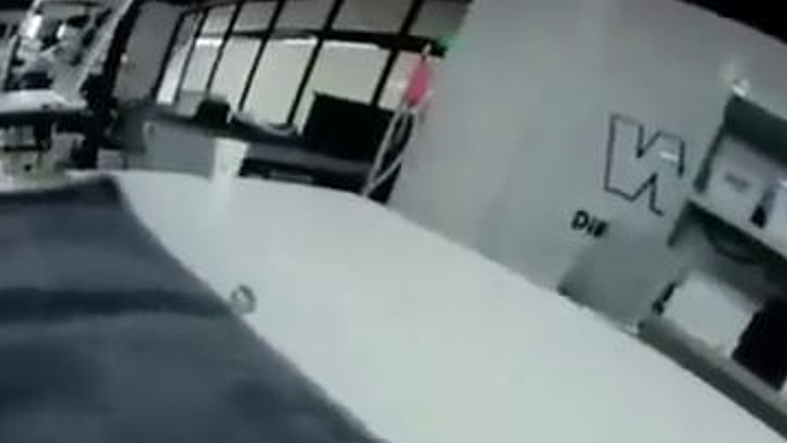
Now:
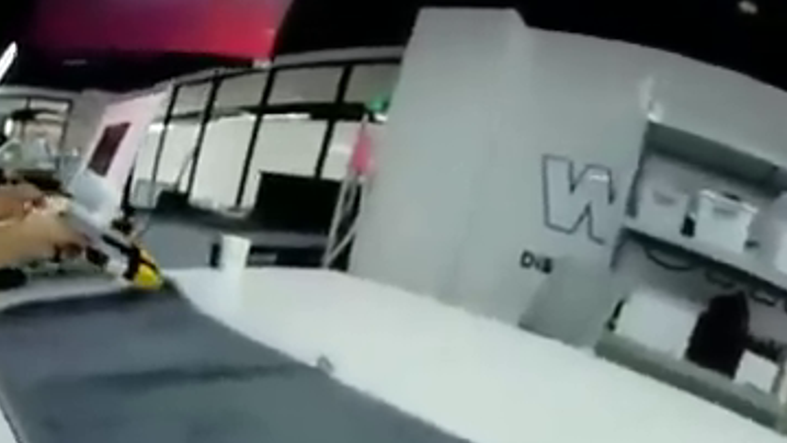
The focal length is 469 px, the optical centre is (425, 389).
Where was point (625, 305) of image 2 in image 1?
[677, 288]
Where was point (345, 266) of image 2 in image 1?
[385, 198]
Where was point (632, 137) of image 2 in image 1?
[711, 110]
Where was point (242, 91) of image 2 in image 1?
[306, 13]
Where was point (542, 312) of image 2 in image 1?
[586, 278]
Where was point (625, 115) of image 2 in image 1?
[706, 87]
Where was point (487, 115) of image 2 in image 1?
[558, 62]
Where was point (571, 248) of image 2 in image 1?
[628, 216]
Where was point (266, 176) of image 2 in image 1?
[320, 98]
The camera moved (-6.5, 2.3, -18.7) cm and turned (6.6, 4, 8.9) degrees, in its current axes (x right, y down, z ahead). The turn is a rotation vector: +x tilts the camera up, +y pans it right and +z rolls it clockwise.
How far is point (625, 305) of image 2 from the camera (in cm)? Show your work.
In image 1: (677, 288)
Lens distortion: too large to triangulate
Depth by eye: about 223.5 cm
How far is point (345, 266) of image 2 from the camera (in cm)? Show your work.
In image 1: (385, 198)
Lens distortion: too large to triangulate
Depth by eye: about 317.0 cm
